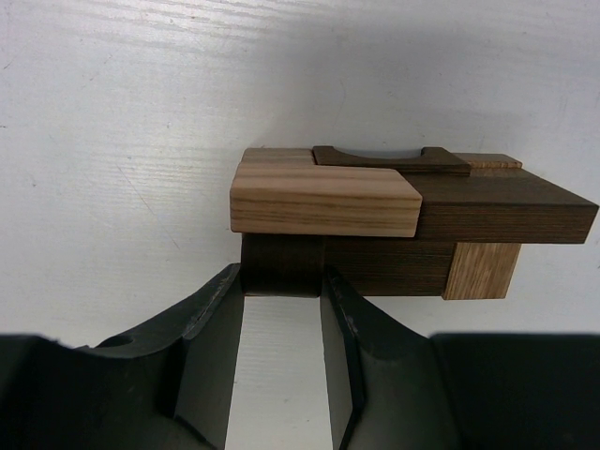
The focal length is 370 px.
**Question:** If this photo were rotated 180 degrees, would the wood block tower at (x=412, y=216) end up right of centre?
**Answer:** No

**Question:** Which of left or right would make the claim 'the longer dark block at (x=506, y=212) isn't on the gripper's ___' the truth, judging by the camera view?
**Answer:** Left

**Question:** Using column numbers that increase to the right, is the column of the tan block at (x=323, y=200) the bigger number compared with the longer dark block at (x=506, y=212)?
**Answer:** No

